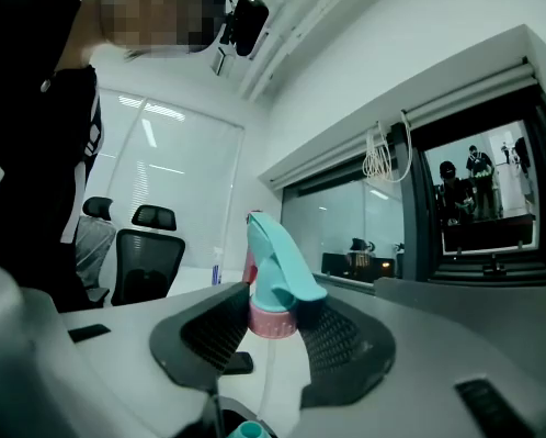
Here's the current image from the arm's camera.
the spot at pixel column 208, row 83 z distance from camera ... 5 feet
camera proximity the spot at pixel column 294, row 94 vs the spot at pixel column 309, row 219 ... The spot at pixel column 294, row 94
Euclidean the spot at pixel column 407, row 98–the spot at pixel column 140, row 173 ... 7 feet
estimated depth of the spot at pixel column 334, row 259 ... 5 feet
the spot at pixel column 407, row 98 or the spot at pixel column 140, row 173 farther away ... The spot at pixel column 140, row 173
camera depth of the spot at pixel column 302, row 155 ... 4 feet
